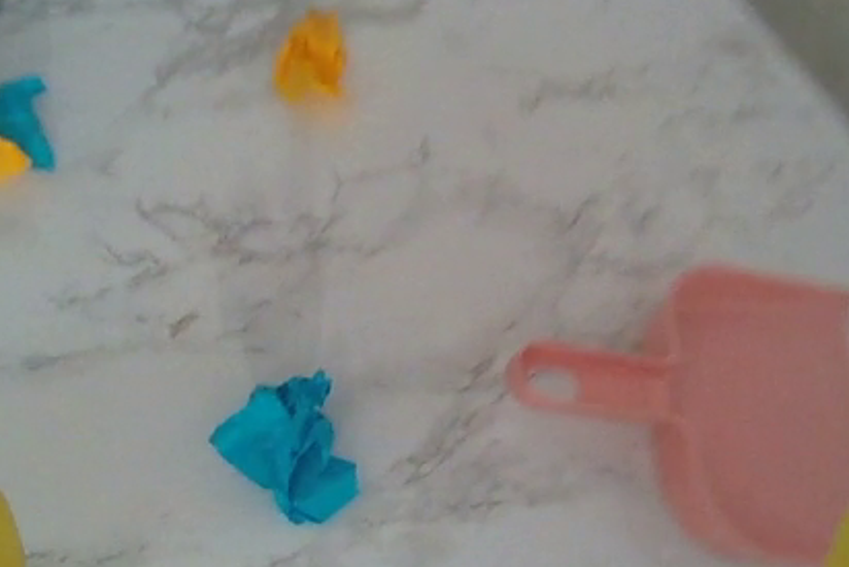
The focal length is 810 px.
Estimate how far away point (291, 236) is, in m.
0.37
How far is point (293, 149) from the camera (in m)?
0.40
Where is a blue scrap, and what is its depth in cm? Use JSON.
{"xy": [289, 448], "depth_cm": 30.6}
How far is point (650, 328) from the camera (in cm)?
38.2
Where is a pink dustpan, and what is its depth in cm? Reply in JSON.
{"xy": [771, 415], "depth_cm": 38.2}
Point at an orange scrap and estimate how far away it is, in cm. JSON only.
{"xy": [310, 58], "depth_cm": 40.1}
